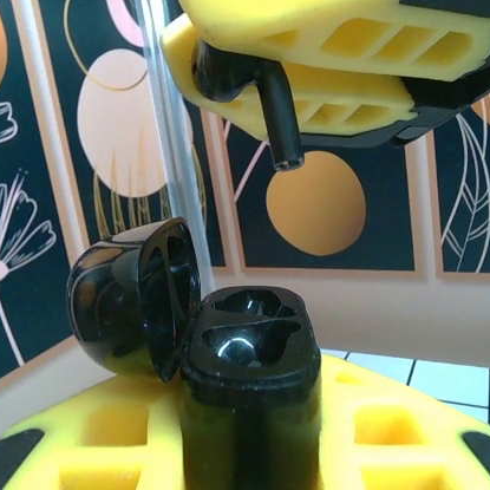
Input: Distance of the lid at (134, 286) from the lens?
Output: Roughly 7.0 cm from the viewpoint.
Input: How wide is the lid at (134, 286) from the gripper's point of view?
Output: Roughly 2.3 cm.
